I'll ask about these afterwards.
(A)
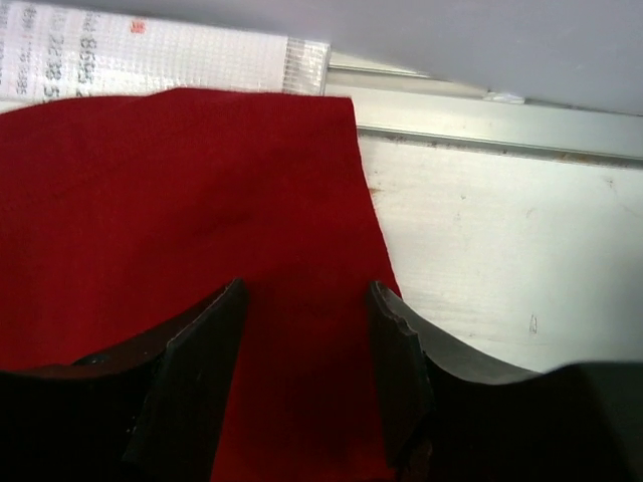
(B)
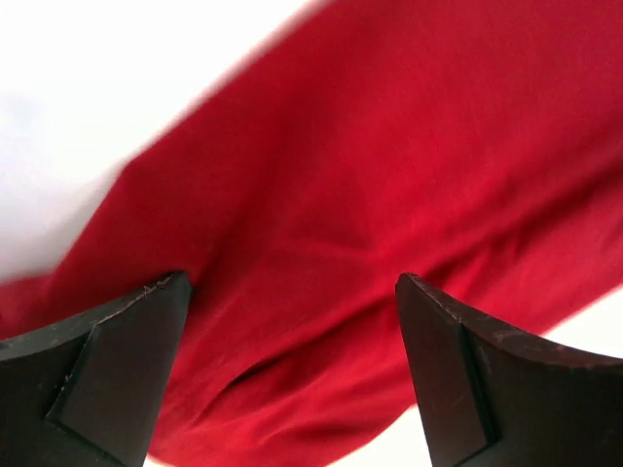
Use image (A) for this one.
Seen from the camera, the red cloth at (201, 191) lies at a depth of 15.3 cm.
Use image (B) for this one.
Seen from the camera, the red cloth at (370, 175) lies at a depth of 14.2 cm.
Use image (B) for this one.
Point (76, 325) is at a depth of 9.1 cm.
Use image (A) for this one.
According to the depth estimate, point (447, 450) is 6.4 cm from the camera.
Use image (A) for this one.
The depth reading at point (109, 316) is 14.7 cm.
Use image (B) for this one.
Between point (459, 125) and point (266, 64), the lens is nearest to point (266, 64).
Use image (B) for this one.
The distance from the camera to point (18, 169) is 11.2 cm.
